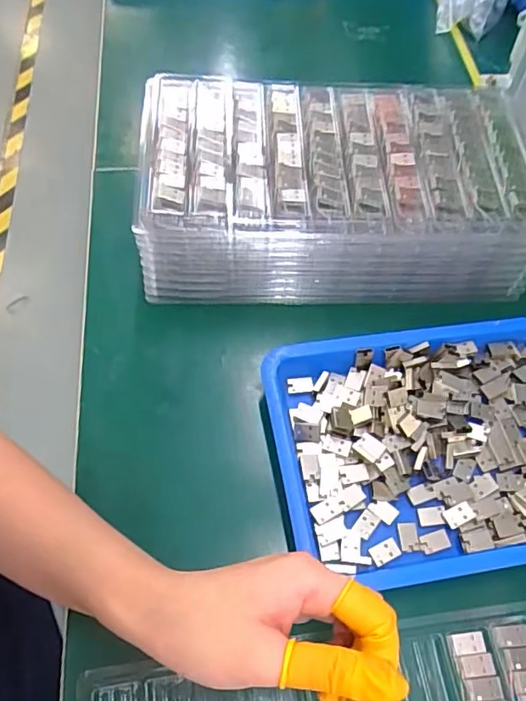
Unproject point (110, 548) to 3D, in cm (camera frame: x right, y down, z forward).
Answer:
(-7.6, 10.0, 26.2)

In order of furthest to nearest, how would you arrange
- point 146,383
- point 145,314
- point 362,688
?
point 145,314
point 146,383
point 362,688

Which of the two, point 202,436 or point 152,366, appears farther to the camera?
point 152,366

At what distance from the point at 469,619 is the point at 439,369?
16.8cm

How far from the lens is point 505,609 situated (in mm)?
304

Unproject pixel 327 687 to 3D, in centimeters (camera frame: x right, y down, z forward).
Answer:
(2.6, 13.7, 20.1)

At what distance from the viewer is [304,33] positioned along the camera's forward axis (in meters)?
0.760

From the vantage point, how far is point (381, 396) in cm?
36.7

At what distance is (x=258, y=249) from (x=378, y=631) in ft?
0.879

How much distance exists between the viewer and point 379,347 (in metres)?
0.389

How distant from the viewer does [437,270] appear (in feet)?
1.372

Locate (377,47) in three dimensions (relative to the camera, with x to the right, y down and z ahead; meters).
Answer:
(0.133, -0.340, 0.690)

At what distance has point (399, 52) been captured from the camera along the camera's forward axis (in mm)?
702

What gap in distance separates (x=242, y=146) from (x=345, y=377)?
0.189 m

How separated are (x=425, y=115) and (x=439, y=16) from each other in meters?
0.294

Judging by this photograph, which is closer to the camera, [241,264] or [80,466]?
[80,466]

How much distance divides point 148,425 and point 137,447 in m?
0.019

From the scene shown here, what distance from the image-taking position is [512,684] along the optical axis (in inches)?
10.83

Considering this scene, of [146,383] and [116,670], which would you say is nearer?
[116,670]

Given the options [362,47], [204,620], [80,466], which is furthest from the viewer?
[362,47]

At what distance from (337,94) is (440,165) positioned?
0.104 metres

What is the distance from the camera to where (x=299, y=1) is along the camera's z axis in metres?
0.774

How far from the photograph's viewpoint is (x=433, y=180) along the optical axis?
1.377ft
